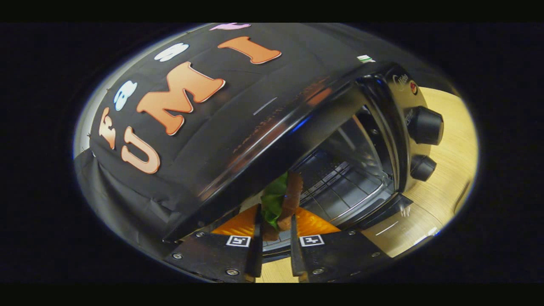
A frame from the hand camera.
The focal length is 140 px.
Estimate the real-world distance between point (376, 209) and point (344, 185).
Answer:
About 6.8 centimeters.
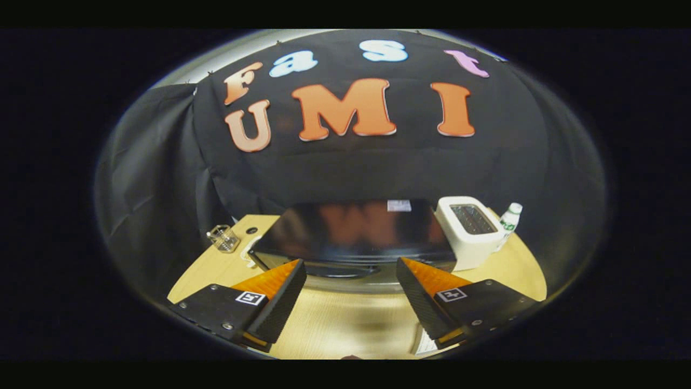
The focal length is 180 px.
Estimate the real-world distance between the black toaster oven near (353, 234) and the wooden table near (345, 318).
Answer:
About 22.3 centimeters.
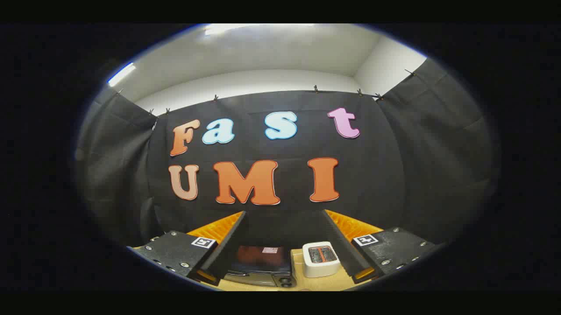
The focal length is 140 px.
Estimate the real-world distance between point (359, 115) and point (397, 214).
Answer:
About 99.7 centimeters.
